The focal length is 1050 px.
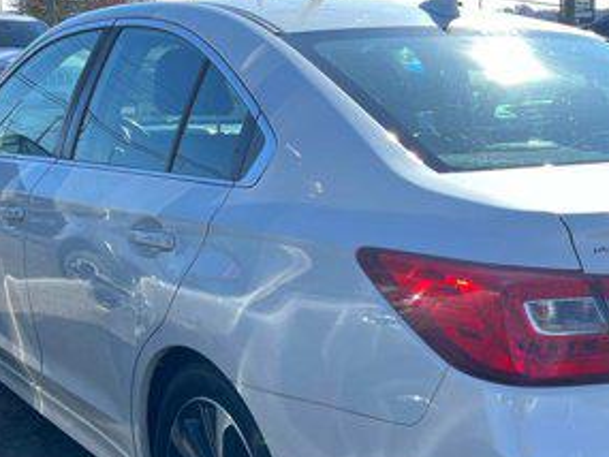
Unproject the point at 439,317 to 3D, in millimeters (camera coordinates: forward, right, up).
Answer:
(1962, 253, -167)

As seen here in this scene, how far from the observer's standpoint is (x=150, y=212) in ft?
9.34

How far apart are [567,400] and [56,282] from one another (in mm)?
1974

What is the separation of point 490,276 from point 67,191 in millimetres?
1778

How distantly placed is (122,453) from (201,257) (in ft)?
2.89

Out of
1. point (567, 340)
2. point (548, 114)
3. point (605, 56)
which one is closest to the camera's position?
point (567, 340)

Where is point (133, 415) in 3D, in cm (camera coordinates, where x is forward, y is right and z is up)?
(300, -48, -53)

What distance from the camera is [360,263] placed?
83.2 inches

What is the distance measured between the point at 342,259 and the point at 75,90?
1.76 m

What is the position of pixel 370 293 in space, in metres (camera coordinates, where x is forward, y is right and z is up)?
(2.08, 0.13, -0.13)

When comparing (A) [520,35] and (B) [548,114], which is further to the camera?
(A) [520,35]

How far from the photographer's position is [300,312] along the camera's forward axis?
88.3 inches

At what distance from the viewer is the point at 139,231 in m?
2.87

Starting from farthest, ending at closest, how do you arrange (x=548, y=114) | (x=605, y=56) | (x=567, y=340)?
(x=605, y=56)
(x=548, y=114)
(x=567, y=340)

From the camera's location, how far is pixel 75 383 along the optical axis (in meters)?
3.38

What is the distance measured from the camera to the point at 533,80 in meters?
2.90

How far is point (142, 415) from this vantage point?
296 centimetres

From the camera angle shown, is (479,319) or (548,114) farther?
(548,114)

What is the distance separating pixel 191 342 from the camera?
2598mm

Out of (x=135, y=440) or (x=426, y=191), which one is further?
(x=135, y=440)

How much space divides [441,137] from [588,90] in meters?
0.69

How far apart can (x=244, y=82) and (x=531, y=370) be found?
1.23m

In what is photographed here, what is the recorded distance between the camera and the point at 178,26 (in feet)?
10.4
